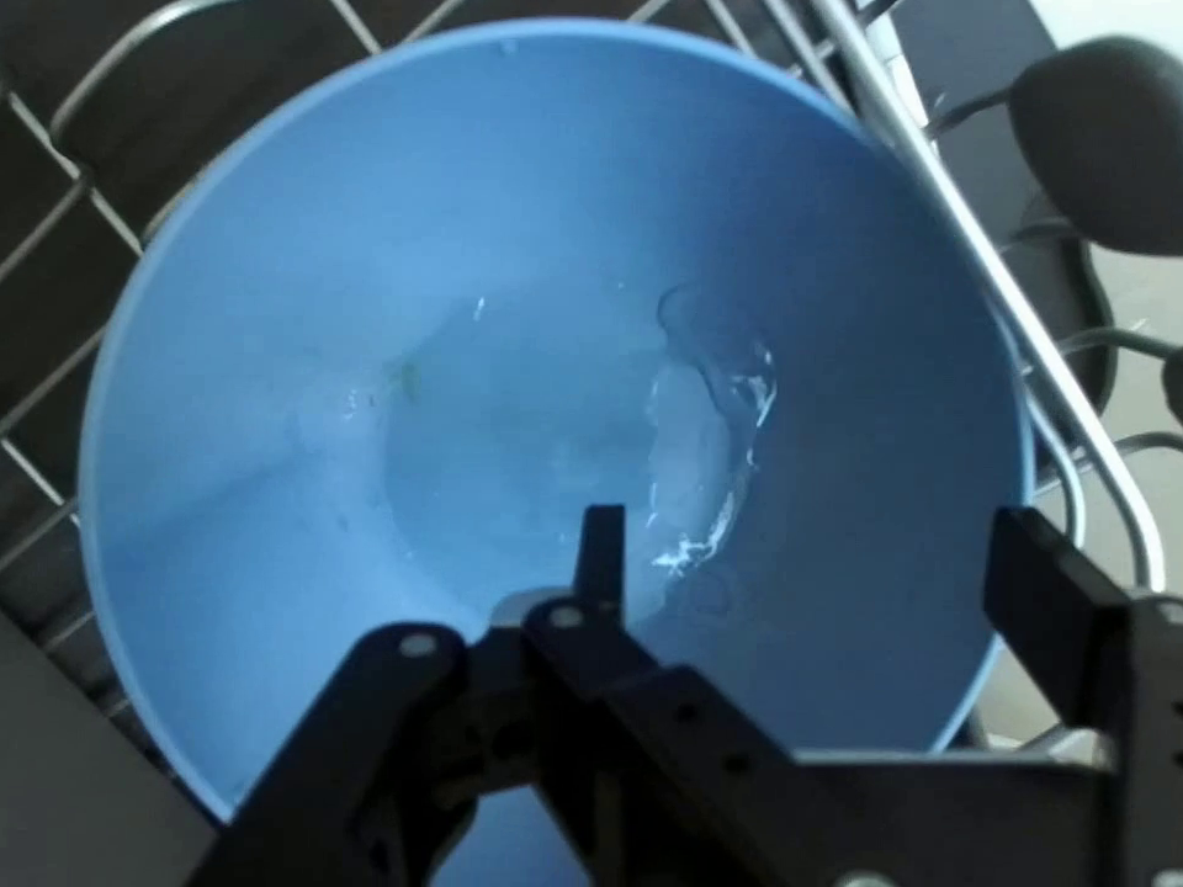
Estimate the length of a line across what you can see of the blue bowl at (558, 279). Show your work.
True span ≈ 16.0 cm
Opposite edges: (84, 449), (1011, 355)
Apparent span = sqrt((1011 - 84)^2 + (449 - 355)^2) = 932 px
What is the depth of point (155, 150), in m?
0.249
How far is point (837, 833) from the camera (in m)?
0.075
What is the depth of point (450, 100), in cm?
15.0
